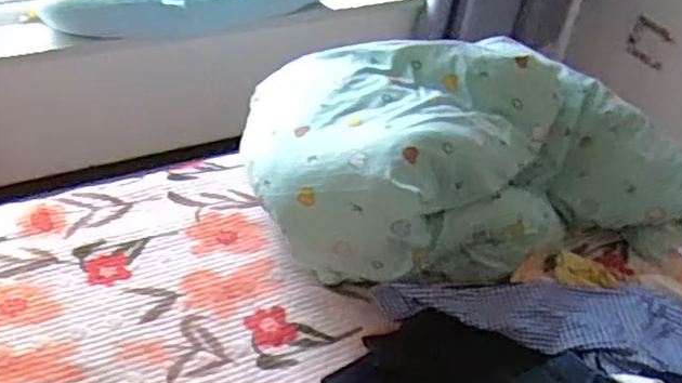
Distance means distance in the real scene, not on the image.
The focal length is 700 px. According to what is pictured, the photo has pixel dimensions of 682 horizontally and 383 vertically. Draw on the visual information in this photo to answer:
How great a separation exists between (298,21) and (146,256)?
1.063 meters

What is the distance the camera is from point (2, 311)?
4.226ft

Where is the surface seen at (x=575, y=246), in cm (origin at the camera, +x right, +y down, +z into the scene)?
(53.0, 12.4, 161.4)

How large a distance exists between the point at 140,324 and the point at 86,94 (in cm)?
93.4

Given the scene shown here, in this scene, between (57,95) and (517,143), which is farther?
(57,95)

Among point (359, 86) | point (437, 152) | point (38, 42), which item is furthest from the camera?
point (38, 42)

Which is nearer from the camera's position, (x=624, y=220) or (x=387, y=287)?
(x=387, y=287)

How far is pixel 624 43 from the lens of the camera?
2.649 metres

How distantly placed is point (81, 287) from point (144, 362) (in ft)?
0.732

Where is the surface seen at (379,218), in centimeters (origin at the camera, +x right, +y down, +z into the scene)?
(6.9, 4.8, 127.4)

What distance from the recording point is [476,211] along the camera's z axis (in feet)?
4.669

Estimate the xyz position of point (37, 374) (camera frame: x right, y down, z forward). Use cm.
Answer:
(-53.2, 32.2, 119.7)

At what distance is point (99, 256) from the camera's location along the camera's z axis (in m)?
1.420

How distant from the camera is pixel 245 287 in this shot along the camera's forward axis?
140.7 centimetres

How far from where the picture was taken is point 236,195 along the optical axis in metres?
1.611

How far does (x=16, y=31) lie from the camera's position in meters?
1.883

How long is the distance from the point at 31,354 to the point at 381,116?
787 mm

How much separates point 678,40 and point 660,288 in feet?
4.527

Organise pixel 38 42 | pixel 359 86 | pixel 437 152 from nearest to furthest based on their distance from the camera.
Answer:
1. pixel 437 152
2. pixel 359 86
3. pixel 38 42

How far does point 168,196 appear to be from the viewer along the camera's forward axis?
1.594 metres

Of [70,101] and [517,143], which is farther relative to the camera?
[70,101]

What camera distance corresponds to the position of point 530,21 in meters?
2.698

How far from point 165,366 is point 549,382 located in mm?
675
